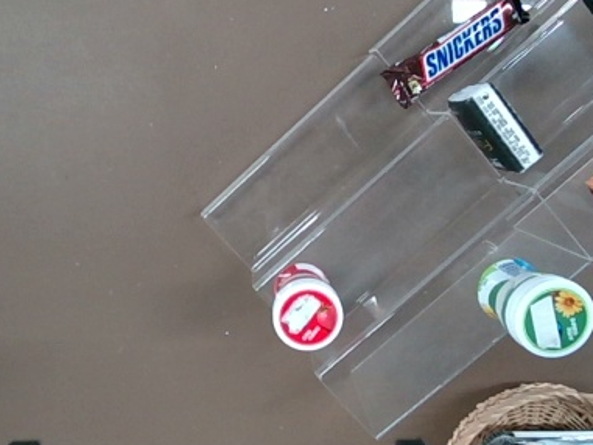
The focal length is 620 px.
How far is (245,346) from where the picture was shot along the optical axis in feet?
2.063

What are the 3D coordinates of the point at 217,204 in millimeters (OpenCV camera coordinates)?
(-78, -17, 601)

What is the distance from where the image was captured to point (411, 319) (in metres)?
0.597

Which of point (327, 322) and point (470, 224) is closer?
point (327, 322)

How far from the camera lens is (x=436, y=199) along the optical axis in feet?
2.039

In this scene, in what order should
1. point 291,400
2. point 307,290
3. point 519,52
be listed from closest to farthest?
point 307,290
point 519,52
point 291,400

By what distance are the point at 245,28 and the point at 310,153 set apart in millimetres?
133

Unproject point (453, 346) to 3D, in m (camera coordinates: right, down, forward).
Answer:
(0.142, 0.112, 0.567)

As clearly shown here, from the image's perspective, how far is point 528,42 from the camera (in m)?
0.581

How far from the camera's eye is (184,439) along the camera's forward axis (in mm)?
641

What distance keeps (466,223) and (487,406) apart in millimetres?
184

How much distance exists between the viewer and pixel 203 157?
600mm

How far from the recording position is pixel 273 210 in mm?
612

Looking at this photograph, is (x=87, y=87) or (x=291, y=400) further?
(x=291, y=400)

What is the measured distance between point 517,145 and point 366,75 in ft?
0.630

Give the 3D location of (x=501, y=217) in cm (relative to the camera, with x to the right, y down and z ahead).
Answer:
(18.6, -0.5, 57.4)

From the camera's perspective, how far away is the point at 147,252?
0.612 meters

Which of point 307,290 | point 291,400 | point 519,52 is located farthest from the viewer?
point 291,400

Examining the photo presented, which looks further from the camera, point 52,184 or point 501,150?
point 52,184

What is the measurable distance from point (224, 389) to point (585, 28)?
1.606ft

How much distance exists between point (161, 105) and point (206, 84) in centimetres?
4.8

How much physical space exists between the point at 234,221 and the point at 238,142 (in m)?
0.078

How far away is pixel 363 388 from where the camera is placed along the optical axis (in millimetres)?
591
